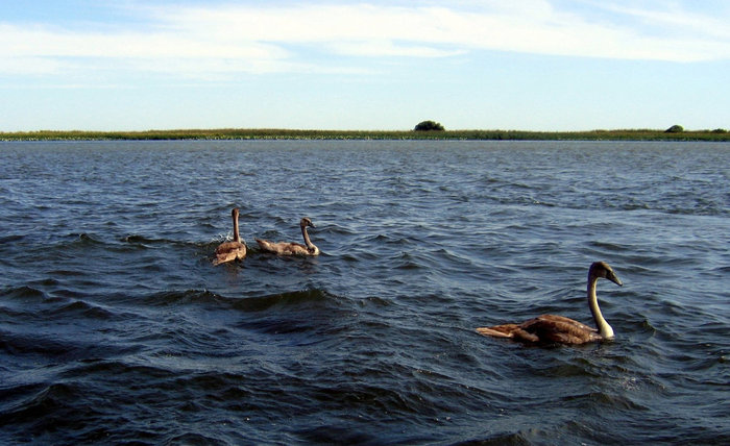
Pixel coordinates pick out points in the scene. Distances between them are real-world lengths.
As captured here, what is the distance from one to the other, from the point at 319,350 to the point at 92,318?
4.45 m

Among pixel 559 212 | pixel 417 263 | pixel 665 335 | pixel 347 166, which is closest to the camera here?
pixel 665 335

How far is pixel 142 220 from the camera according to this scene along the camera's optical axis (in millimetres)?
24219

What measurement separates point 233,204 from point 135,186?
36.9 feet

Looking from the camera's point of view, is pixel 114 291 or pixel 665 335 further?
pixel 114 291

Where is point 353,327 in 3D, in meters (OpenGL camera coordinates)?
(-0.21, -1.81, -12.09)

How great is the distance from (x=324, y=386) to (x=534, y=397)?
2817 millimetres

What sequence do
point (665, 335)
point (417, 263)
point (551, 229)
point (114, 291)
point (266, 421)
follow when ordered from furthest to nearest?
point (551, 229) → point (417, 263) → point (114, 291) → point (665, 335) → point (266, 421)

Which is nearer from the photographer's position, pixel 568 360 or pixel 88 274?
pixel 568 360

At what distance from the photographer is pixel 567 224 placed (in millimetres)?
24016

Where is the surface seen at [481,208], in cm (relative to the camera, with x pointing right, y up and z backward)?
(477, 58, -2872)

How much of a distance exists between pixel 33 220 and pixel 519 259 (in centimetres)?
1626

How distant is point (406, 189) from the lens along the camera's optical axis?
37250 mm

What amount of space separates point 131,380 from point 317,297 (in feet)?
16.8

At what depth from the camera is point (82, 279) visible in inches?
606

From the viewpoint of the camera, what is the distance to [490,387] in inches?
380

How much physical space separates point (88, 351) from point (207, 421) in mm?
3291

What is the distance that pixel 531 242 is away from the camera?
2070 cm

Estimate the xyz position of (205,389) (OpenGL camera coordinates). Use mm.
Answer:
(-2112, -2209, -9297)

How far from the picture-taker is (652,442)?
8.16 meters

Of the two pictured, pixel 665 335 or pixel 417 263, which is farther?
pixel 417 263

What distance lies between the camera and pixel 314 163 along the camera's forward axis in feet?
209

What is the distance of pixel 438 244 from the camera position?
20.5 metres
